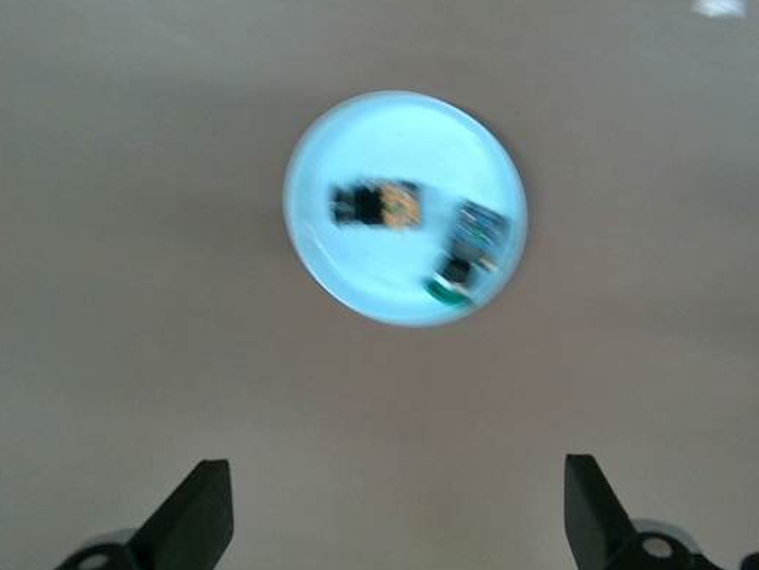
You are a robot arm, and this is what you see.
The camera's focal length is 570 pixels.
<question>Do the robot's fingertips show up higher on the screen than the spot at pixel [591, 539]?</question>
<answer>Yes.</answer>
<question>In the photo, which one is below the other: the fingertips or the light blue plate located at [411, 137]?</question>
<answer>The fingertips appear below the light blue plate located at [411, 137] in the photo.</answer>
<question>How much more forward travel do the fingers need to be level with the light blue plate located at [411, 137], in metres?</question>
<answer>Ignoring sideways offset, the light blue plate located at [411, 137] is ahead of the fingertips along the approach axis by 0.284 metres.</answer>
